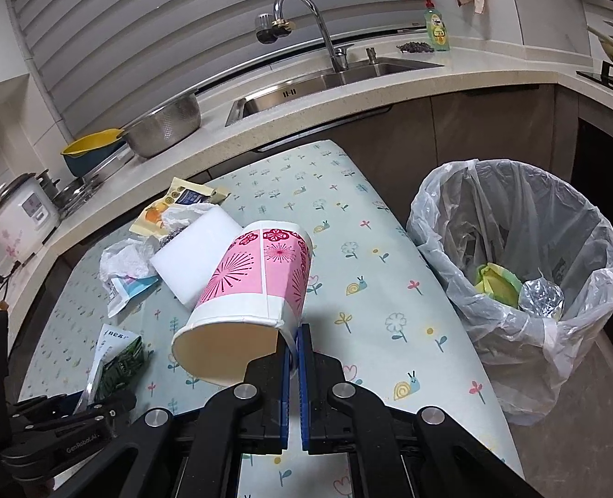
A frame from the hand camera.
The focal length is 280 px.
Q1. Tell me how far it is between the spot at 242,319 and the spot at 346,175. (Unit: centimetres) Roughly is fine. Number only.
A1. 32

Q2. What's the z-distance of the spot at 257,29 from the camera? (Unit: centimetres) Roughly is fine. Number only.
A2. 63

Q3. The spot at 397,132 and the spot at 85,445: which one is nearer to the camera?
A3. spot at 85,445

Q4. What's the length of the vector from the spot at 93,170 to the spot at 85,445? (Unit: centimetres) Roughly is fine. Number only.
A4. 99

Q5. How far from the spot at 81,101 is the spot at 397,132? (Unit: centimetres) Roughly is fine. Number only.
A5. 122

Q6. Compute the depth of the spot at 346,175 in camera coordinates. (Unit: centimetres) Roughly is fine. Number only.
A6. 38

Q7. I want to know how far the spot at 93,170 is from the camera. (Unit: centimetres) Roughly is fine. Number only.
A7. 77

